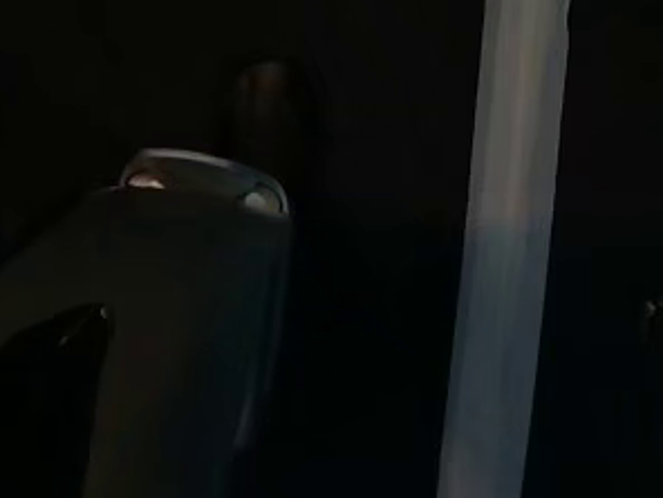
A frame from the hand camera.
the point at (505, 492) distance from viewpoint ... 71.1 centimetres
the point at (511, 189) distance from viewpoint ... 64.8 centimetres
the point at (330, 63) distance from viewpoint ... 62.2 centimetres
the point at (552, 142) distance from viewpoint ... 64.0 centimetres
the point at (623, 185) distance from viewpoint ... 65.0 centimetres
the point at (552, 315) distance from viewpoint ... 67.5 centimetres
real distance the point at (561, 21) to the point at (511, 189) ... 12.1 centimetres
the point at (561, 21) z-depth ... 62.0 centimetres
